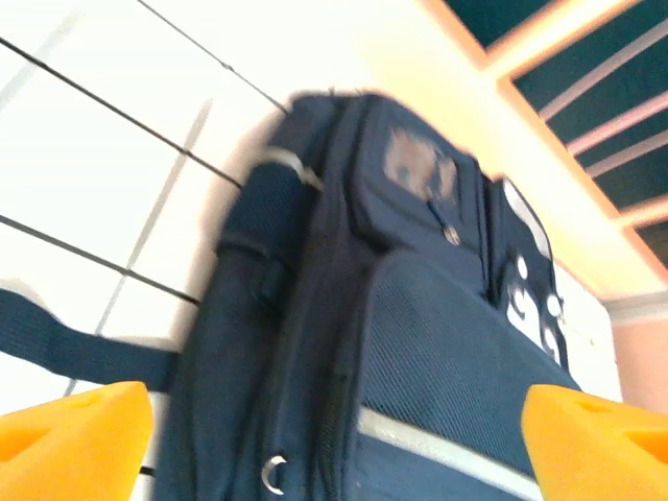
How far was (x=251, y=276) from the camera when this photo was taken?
26.8 cm

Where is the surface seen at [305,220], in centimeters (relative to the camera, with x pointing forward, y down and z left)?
(29.3, -2.3, 1.9)

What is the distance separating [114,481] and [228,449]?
0.491ft

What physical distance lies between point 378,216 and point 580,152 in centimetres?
39.8

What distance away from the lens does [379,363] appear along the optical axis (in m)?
0.187

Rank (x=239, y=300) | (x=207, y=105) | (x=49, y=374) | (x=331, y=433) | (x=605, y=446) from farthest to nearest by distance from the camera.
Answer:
(x=207, y=105) > (x=239, y=300) > (x=49, y=374) > (x=331, y=433) > (x=605, y=446)

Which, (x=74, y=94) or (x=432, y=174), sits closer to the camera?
(x=74, y=94)

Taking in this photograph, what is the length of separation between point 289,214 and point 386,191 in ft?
0.233

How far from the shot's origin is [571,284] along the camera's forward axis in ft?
2.298

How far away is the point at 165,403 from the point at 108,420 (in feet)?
0.582

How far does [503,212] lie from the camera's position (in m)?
0.374

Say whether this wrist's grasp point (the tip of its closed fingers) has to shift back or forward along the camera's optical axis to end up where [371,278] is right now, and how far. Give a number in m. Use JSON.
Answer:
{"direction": "forward", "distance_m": 0.114}

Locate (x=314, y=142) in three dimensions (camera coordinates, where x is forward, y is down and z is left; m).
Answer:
(0.328, -0.088, 0.014)

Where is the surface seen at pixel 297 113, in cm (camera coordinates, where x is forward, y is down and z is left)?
(34.3, -11.6, 2.8)

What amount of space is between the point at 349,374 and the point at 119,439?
11.4cm

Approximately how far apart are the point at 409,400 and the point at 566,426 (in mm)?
115

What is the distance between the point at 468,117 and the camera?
0.506 meters

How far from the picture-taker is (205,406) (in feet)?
0.736

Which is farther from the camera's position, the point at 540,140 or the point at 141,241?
the point at 540,140

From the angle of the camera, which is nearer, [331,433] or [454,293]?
[331,433]

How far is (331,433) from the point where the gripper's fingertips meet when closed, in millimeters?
90

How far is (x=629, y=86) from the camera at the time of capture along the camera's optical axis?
1.452 ft

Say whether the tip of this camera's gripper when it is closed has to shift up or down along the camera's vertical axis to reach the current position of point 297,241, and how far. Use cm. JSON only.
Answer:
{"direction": "up", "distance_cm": 4.2}

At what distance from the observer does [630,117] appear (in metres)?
0.473

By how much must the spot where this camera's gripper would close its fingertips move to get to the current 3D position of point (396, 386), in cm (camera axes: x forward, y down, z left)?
(9.3, 2.6, -2.8)

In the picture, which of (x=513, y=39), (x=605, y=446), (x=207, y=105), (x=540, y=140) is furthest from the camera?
(x=540, y=140)

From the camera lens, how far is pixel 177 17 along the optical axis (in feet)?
1.086
